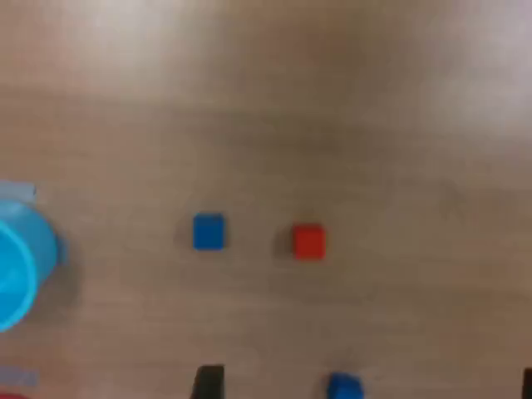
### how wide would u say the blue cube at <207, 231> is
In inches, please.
About 1.1 in, judging by the image.

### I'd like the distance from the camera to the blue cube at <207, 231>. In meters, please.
It's 0.421 m away.

